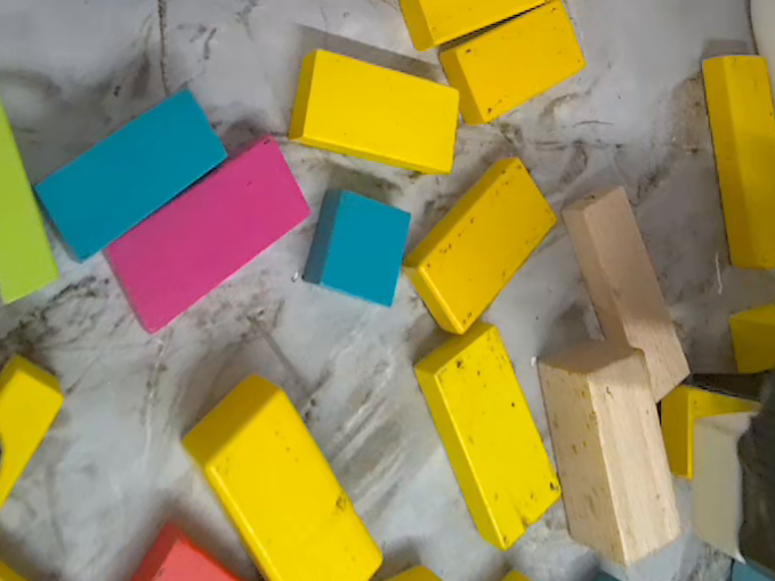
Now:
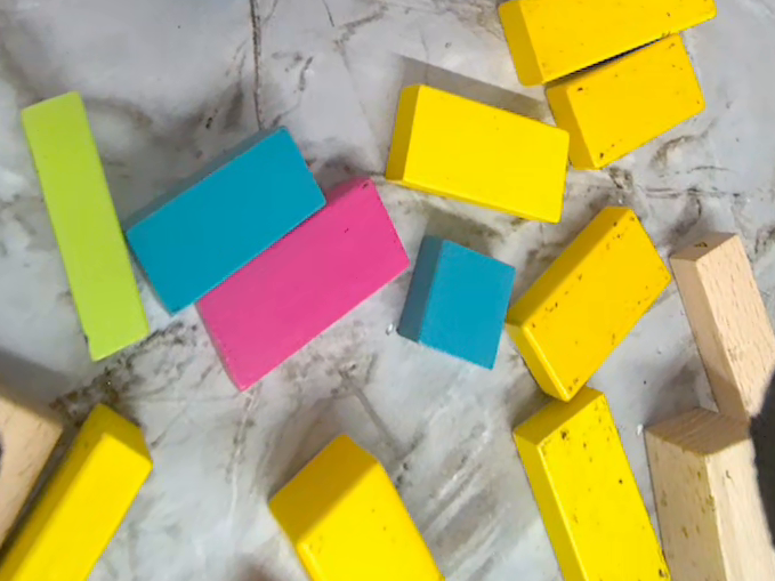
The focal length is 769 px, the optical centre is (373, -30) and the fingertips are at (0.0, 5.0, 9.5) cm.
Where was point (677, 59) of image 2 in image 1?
[559, 22]
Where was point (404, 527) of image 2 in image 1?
[310, 454]
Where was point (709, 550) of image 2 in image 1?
[594, 462]
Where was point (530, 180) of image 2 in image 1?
[424, 136]
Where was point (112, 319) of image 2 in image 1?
[22, 268]
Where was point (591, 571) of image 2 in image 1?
[487, 487]
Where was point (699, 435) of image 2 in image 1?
[584, 359]
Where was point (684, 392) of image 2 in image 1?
[574, 326]
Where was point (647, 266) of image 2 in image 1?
[535, 210]
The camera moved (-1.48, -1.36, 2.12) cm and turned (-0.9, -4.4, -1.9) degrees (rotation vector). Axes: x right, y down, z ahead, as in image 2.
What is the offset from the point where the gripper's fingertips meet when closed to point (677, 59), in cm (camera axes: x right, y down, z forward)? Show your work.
Match in image 1: (559, 22)
Lens distortion: small
Without the rotation = (559, 22) rotated by (0.9, 4.4, 1.9) degrees = (621, 18)
Disparity in x = 621 - 677 = -56 px
Pixels from centre = 621 - 373 = 248 px
Depth = (focal length × move right - pixels from centre × move ahead) / disparity = (769 × (-1.48) - 248 × 2.12) / (-56) = (-1138.12 - 525.76) / (-56) = -1663.88 / (-56) = 29.7 cm
Right of the camera ≈ 11.8 cm
Down from the camera ≈ 3.2 cm
From the fingertips = (right, down, depth) - fingertips = (11.8, 3.2, 29.7) - (0.0, 5.0, 9.5) = (11.8, -1.8, 20.2) cm
Between the fingers? no
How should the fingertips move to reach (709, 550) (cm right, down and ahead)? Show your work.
Match in image 1: (594, 462)
Lens distortion: small
Without the rotation = (594, 462) rotated by (0.9, 4.4, 1.9) degrees = (640, 465)
Disparity in y = 465 - 550 = -85 px
Pixels from centre = 465 - (-30) = 495 px
Depth = (focal length × move down - pixels from centre × move ahead) / disparity = (769 × (-1.36) - 495 × 2.12) / (-85) = (-1045.84 - 1049.4) / (-85) = -2095.24 / (-85) = 24.6 cm
Right of the camera ≈ 10.9 cm
Down from the camera ≈ 17.3 cm
From the fingertips = (right, down, depth) - fingertips = (10.9, 17.3, 24.6) - (0.0, 5.0, 9.5) = (10.9, 12.3, 15.1) cm
Between the fingers? no
